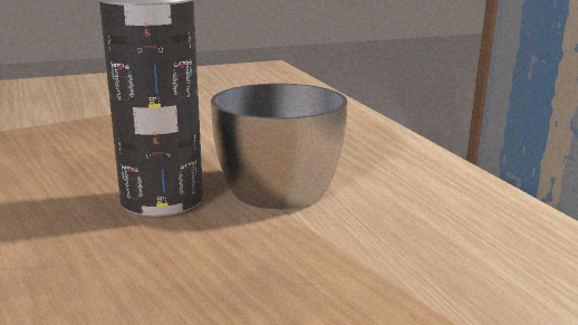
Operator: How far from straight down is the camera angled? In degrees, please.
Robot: Roughly 69 degrees.
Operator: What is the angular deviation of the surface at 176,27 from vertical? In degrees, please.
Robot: Roughly 0 degrees.
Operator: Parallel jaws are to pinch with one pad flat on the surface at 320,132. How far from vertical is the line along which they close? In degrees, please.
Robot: Roughly 88 degrees.
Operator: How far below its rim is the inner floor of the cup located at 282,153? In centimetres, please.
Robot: Roughly 6.1 cm.
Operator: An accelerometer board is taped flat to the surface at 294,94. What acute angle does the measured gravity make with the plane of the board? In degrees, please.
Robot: Roughly 1 degree.
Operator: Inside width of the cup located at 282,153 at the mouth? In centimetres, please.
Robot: Roughly 8.3 cm.
